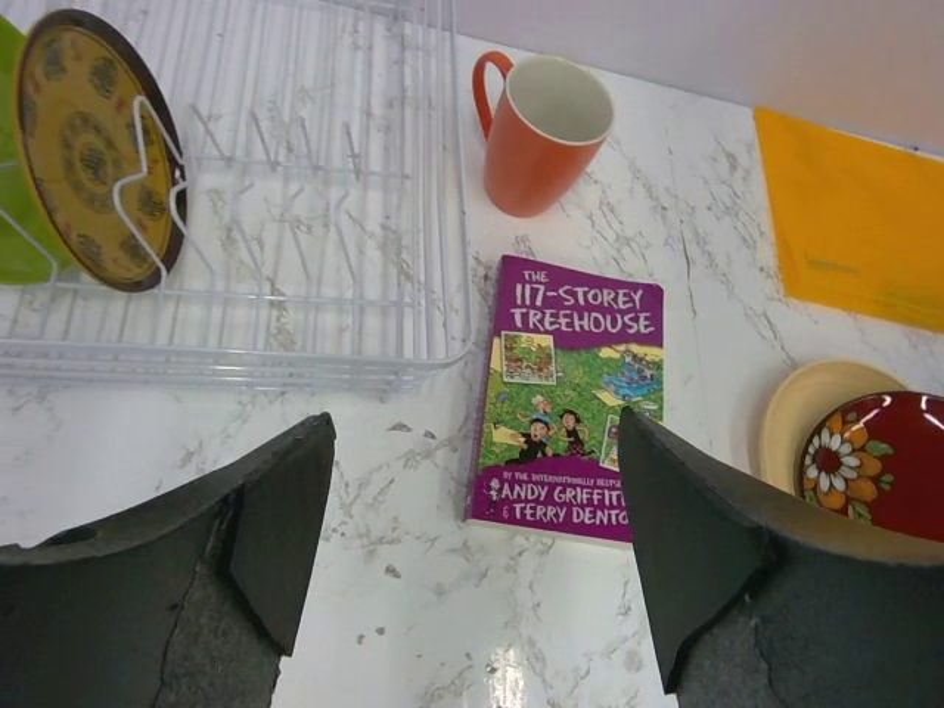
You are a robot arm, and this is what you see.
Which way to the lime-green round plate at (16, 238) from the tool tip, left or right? left
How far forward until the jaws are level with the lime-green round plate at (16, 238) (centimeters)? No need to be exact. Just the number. 17
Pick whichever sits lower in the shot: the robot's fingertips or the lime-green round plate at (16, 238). the robot's fingertips
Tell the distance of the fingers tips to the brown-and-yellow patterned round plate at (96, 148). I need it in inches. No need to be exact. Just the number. 12
